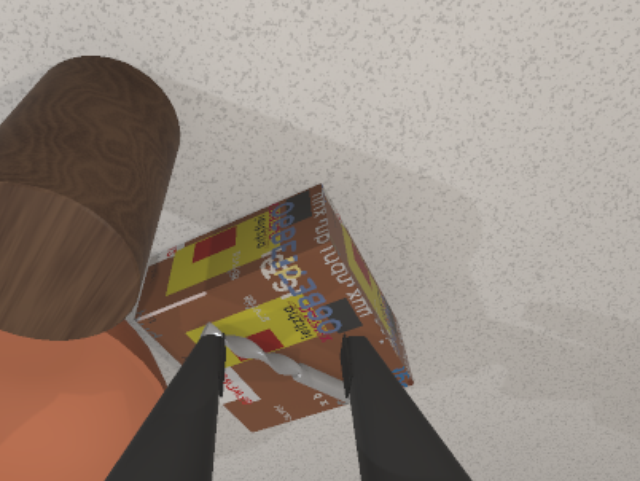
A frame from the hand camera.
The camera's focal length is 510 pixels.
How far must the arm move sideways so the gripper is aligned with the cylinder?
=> 45 millimetres left
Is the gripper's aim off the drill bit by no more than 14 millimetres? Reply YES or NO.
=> NO
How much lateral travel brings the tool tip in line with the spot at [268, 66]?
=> 4 millimetres left
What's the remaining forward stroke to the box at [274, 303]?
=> 19 millimetres
